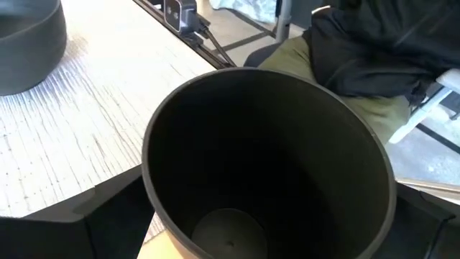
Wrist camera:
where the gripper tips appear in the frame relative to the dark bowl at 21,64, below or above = below
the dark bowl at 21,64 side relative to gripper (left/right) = left
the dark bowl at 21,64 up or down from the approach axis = up
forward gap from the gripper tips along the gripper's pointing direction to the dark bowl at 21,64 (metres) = 0.114
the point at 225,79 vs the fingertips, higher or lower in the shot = higher
